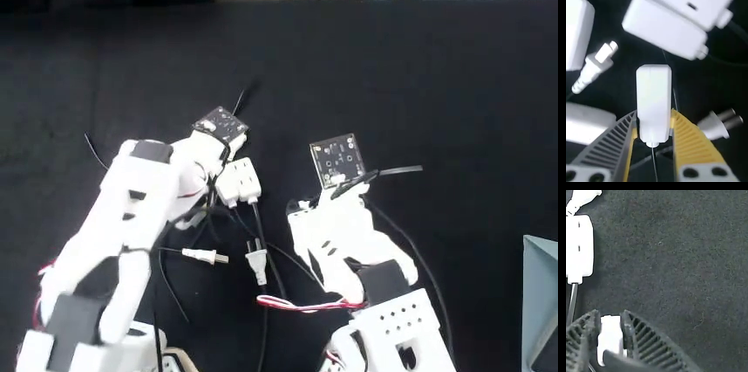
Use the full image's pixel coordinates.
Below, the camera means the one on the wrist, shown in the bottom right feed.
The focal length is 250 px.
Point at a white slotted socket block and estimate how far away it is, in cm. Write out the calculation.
Position in the image: (573, 248)
Endpoints: (574, 216), (574, 283)
Apparent size = 283 − 216 = 67 px
Real size ≈ 5.6 cm
Depth = focal length × real size / apparent size = 250 × 5.6 / 67 = 20.9 cm
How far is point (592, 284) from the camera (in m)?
0.212
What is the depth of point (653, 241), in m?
0.220
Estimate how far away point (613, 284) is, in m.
0.211
